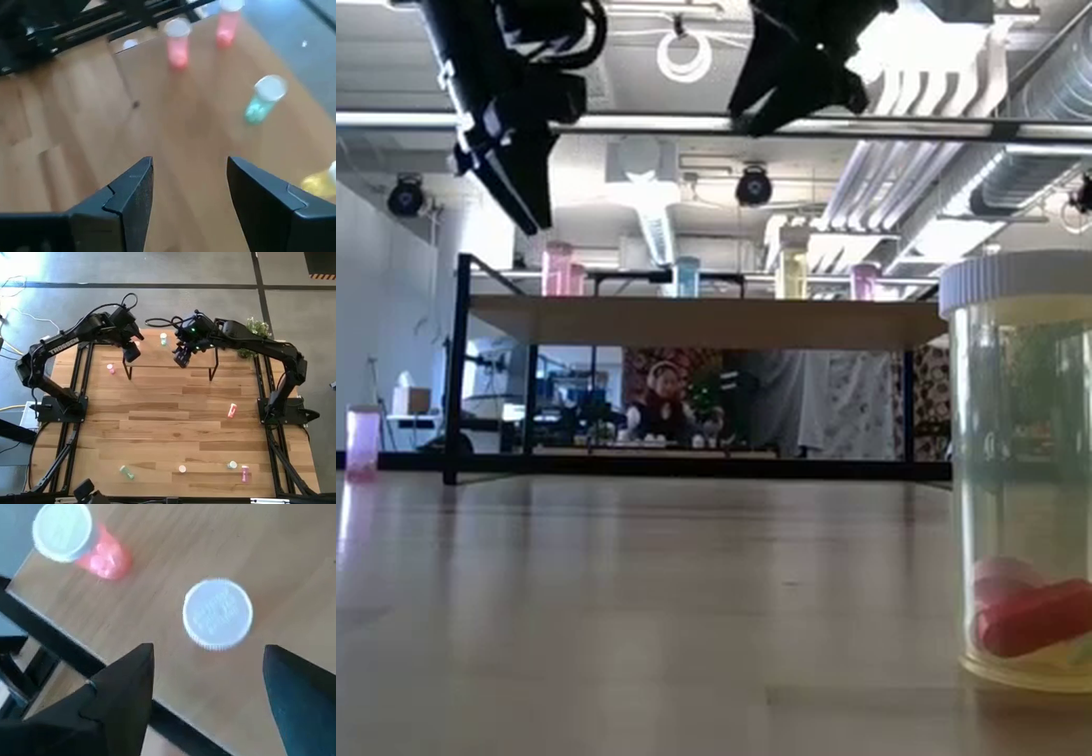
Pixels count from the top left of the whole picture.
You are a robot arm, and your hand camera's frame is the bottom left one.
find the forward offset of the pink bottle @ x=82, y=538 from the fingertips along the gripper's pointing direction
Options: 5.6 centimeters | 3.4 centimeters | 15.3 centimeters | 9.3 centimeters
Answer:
3.4 centimeters
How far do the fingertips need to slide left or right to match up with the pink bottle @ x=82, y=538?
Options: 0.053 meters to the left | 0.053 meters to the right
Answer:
0.053 meters to the left
